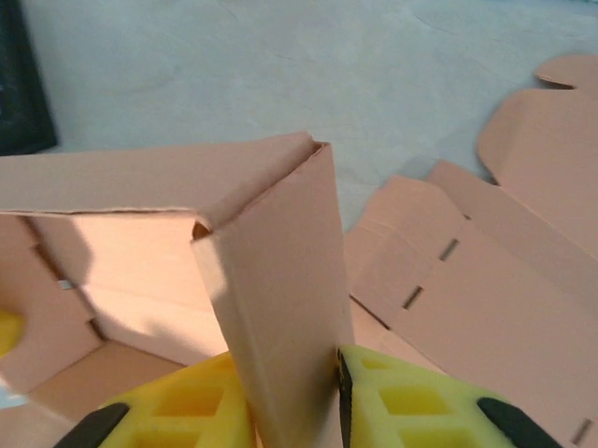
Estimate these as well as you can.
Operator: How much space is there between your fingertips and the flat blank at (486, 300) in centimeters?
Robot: Around 22.3 centimetres, I'd say.
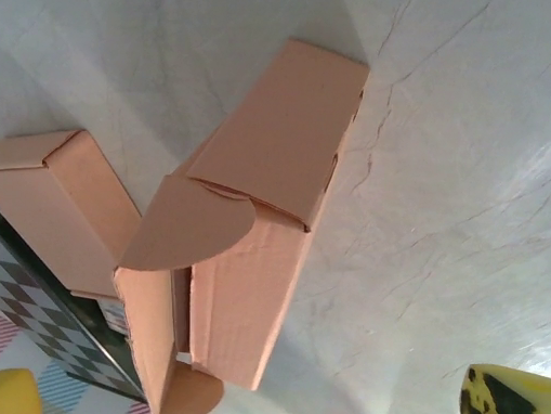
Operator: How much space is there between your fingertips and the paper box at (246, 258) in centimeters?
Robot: Around 6.1 centimetres, I'd say.
